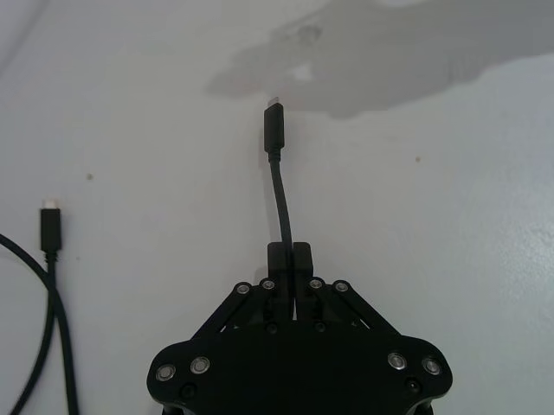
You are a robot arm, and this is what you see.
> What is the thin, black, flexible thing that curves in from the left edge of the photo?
A black cable
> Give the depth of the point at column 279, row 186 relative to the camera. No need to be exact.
18 centimetres
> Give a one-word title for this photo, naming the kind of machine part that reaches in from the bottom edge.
Gripper
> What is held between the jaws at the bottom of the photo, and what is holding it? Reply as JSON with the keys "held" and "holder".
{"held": "black cable", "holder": "black gripper"}
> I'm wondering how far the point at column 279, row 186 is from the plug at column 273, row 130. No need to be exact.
3 centimetres
